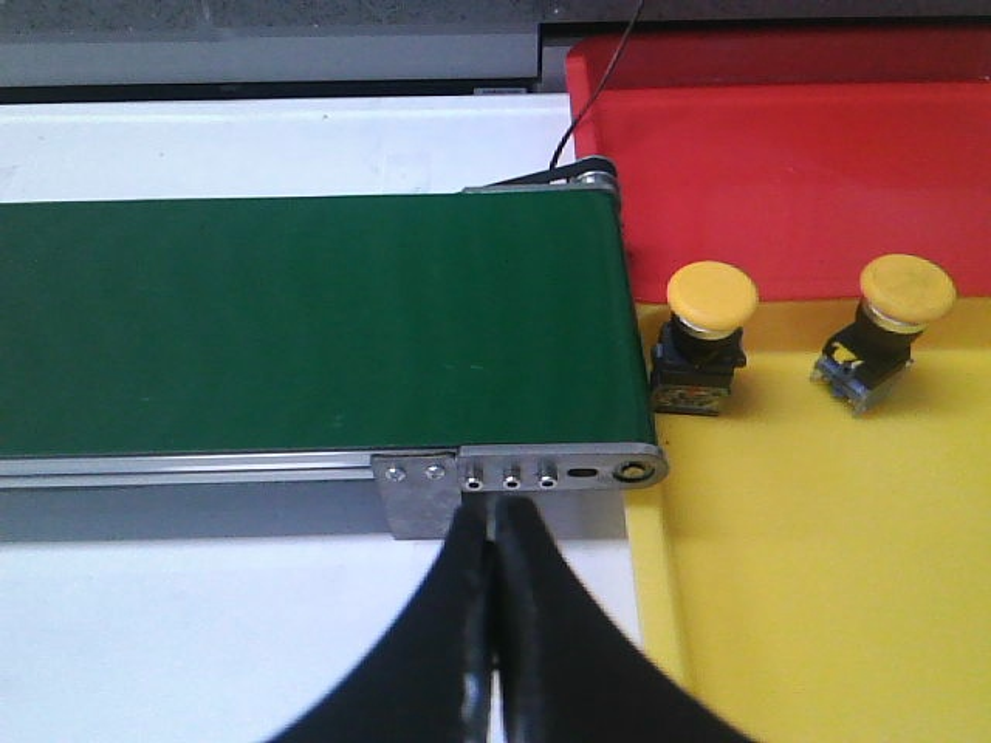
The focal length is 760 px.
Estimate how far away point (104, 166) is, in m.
0.523
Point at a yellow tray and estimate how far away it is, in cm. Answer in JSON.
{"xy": [810, 540], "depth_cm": 33.5}
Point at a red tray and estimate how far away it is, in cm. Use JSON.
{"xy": [793, 155], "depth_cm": 50.5}
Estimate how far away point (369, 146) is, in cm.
52.9
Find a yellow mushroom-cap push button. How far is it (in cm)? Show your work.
Location: (697, 355)
Edge pixels: (662, 331), (741, 346)
Apparent span = √((741 - 662)² + (346 - 331)²) = 80 px
True span ≈ 3.6 cm
Distance = focal length × true span / apparent span = 760 × 3.6 / 80 = 34.2 cm
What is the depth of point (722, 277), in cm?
33.1
